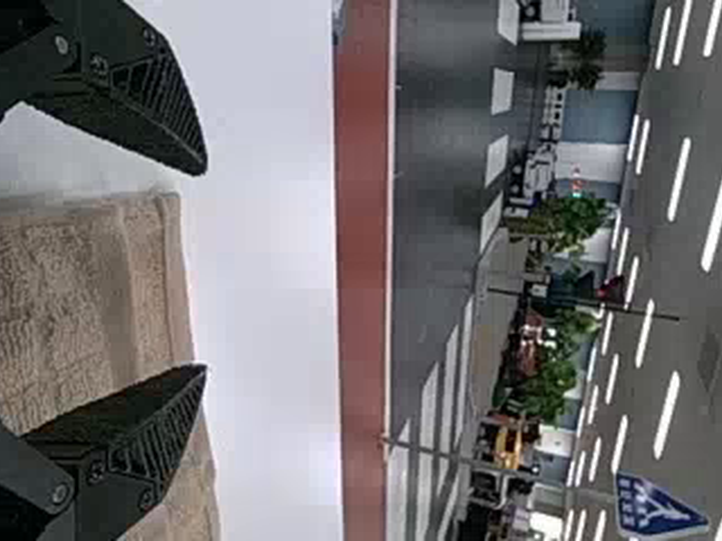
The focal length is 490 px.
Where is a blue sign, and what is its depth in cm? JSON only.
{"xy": [655, 517], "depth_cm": 276.3}
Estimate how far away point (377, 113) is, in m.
2.70
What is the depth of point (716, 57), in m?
6.46
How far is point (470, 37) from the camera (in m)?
4.50
